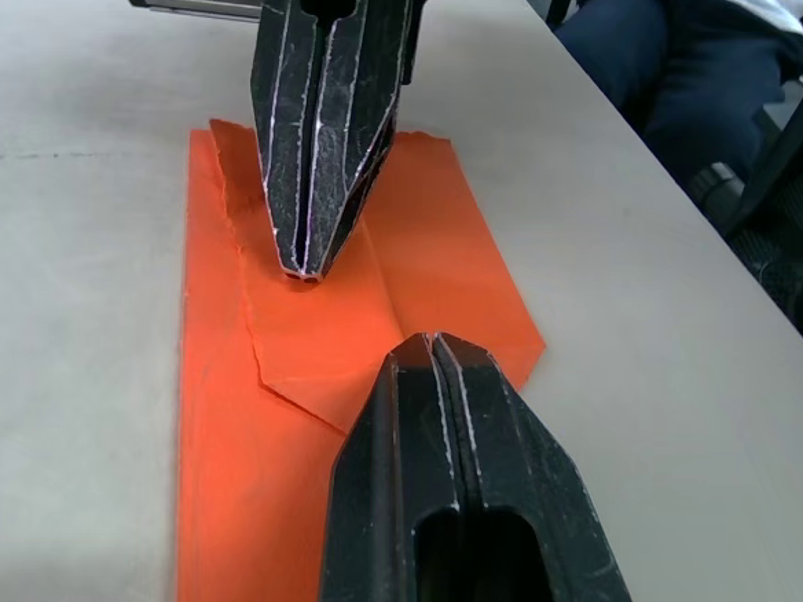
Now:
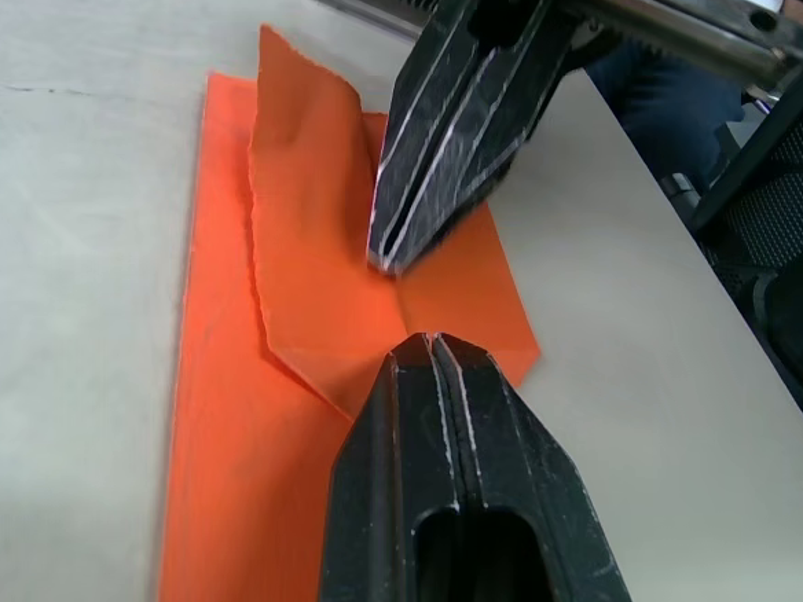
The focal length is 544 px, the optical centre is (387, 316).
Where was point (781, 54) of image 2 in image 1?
moved
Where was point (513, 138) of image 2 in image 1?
moved
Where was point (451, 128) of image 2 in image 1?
moved
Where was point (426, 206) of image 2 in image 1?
moved
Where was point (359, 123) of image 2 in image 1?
hidden
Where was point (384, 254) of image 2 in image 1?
moved
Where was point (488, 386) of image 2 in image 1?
on the gripper
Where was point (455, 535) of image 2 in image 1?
on the gripper
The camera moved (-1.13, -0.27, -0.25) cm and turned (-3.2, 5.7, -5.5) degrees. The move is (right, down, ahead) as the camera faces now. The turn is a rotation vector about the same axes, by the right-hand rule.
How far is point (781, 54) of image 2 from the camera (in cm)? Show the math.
In image 1: it moved, so can't triangulate
Depth by eye ~ 10.8 cm
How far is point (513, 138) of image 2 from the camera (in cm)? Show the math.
In image 1: it moved, so can't triangulate
Depth by eye ~ 10.8 cm
